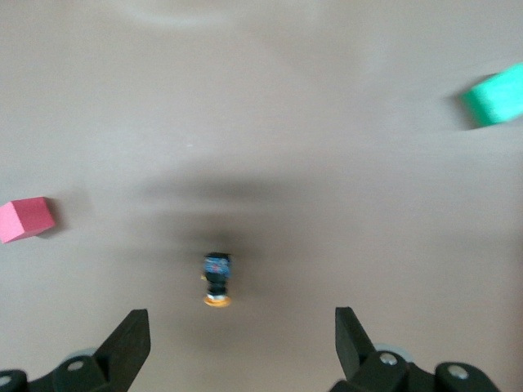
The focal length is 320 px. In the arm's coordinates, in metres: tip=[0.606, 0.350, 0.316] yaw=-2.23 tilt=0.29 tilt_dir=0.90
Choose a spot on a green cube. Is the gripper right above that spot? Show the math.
Green cube: at (494, 101)
Spot straight below the gripper: (314, 214)
Offset right in the image ≈ 0.201 m
Offset up in the image ≈ 0.138 m
Image right, in the arm's axes = (cos(yaw), sin(yaw)) = (cos(-2.23), sin(-2.23)) = (-0.612, -0.790)
Image up, in the arm's axes = (-sin(yaw), cos(yaw)) = (0.790, -0.612)
Move = offset right × image right + offset up × image up = 0.201 × (-0.612, -0.790) + 0.138 × (0.790, -0.612) = (-0.014, -0.243) m
Target = tip + move = (0.606, 0.350) + (-0.014, -0.243) = (0.592, 0.107) m
Length of the move = √((-0.014)² + (-0.243)²) = 0.243 m
Lined up (within 0.02 m)? 0.243 ≥ 0.02, so no
